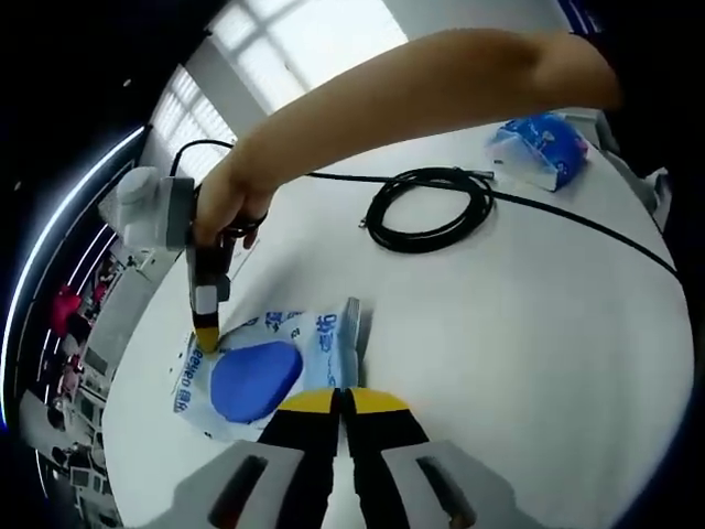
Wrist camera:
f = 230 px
(1) Which is nearer to the camera, would you say: the white table near 529,364 or the surface at 512,216?
Solution: white table near 529,364
(2) Which is nearer to the camera, would you say: the surface at 422,176 or the surface at 282,140?
Solution: surface at 282,140
(3) Which is nearer to the camera, would you say: the surface at 266,100 or the surface at 389,258?
Solution: surface at 389,258
(4) Which is nearer to the camera, would you say: the surface at 378,213 or the surface at 240,277?
Solution: surface at 378,213
